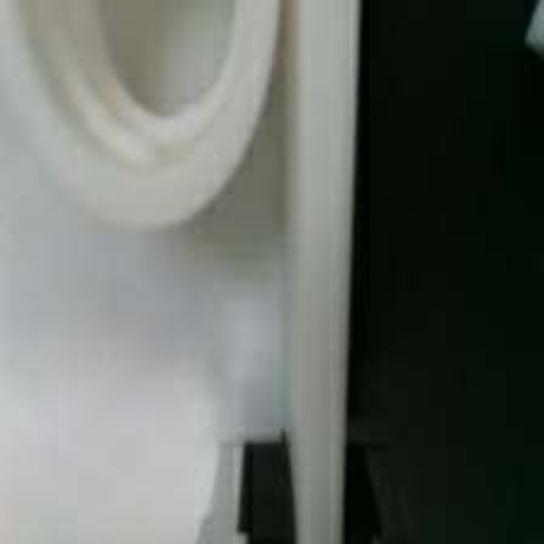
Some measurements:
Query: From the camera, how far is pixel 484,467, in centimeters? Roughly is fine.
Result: 11 cm
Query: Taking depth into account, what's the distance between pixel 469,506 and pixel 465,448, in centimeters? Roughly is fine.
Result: 1 cm
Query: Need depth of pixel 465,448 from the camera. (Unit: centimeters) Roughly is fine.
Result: 11 cm
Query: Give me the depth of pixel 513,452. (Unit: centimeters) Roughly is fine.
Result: 11 cm
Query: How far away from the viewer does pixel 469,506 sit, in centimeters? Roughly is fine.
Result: 11 cm
